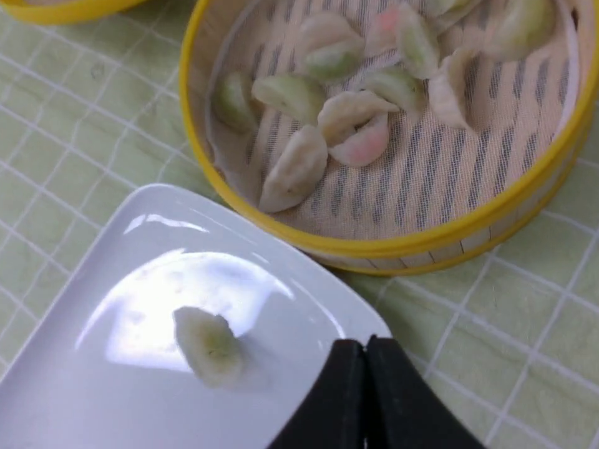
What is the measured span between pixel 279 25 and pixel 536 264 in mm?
246

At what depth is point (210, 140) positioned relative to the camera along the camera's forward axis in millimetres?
382

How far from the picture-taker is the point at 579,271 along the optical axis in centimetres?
32.8

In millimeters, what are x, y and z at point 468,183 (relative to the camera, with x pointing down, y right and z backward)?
(-26, 103, -340)

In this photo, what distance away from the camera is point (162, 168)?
0.46 m

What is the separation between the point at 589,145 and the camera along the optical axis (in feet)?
1.15

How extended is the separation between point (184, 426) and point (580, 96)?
1.033ft

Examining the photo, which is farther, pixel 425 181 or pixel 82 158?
pixel 82 158

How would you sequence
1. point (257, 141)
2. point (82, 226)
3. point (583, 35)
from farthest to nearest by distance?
point (82, 226)
point (257, 141)
point (583, 35)

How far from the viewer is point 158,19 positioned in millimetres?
513

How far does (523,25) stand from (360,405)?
31.6 centimetres

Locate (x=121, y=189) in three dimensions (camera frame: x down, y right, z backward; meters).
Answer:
(-0.027, -0.140, -0.463)

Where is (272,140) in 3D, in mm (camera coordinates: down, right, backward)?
(-57, -18, -386)

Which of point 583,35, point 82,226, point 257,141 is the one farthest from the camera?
point 82,226

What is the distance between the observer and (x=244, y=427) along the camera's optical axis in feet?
1.20

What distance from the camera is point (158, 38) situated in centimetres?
50.5

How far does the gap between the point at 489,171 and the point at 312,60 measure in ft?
0.47

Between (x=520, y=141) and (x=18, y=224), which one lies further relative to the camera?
(x=18, y=224)

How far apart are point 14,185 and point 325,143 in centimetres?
29.8

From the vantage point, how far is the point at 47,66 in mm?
544

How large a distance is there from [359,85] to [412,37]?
0.04 m

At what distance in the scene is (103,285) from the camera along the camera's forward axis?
0.43 meters

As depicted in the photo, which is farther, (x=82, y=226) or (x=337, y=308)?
(x=82, y=226)
